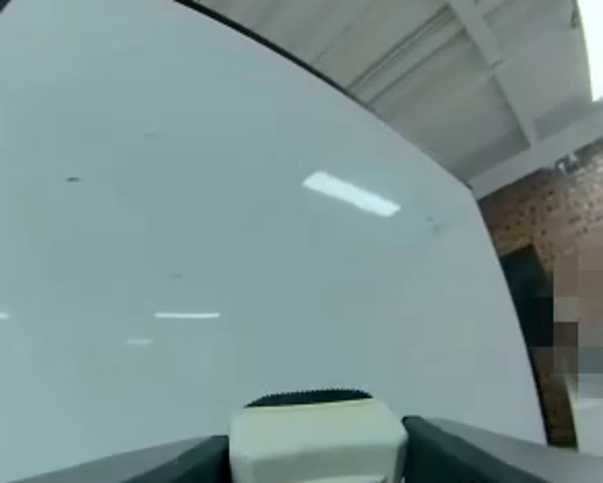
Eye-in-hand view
What's the spatial distance between the large whiteboard at (x=168, y=230) and the spot at (x=595, y=176) (m)?
3.303 m.
For this image, determine the depth of the large whiteboard at (x=168, y=230). Report lengths in m.
0.207 m.
Identify the one closer to the camera: the spot at (x=331, y=147) or the spot at (x=521, y=360).
The spot at (x=331, y=147).
Estimate the camera's range to the spot at (x=595, y=176). Report lengths in m.
2.091 m.
From the camera's viewpoint, is the spot at (x=531, y=461) closer in than the spot at (x=552, y=294)? True or false?
True.
Which of these two is further from the camera: the spot at (x=440, y=259), the spot at (x=548, y=407)?
The spot at (x=548, y=407).
